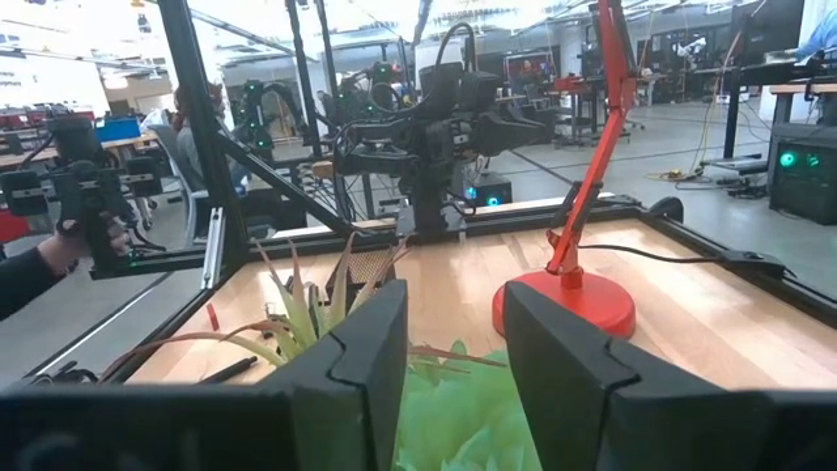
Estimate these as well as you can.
which way from the dark pen at pixel (239, 366) are the jaws in the image, right or left?
a: left
b: right
b
To reach the red desk lamp at pixel (580, 289), which vertical direction in the picture must the dark pen at pixel (239, 366) travel?
a: down
b: up
b
Does 130 millimetres of forward motion overshoot the red desk lamp at pixel (580, 289), in terms of where the gripper's fingertips end up?
a: No
b: Yes
a
Across the image, toward the dark pen at pixel (239, 366), which way does the red desk lamp at pixel (580, 289) need to go? Left or right?
a: left
b: right
a
